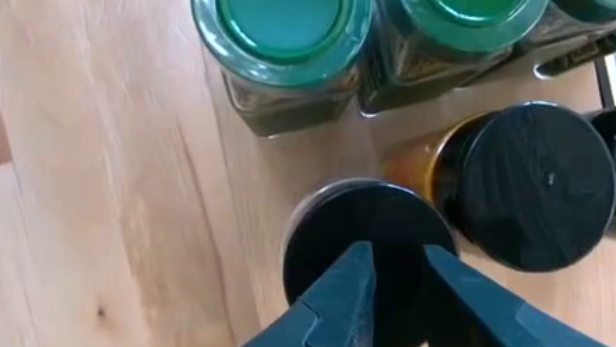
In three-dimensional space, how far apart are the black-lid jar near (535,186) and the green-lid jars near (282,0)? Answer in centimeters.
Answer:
approx. 7.5 cm
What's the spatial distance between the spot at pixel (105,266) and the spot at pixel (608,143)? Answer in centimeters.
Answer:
approx. 24.4 cm
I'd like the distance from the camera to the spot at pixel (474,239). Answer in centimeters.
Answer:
approx. 10.6 cm
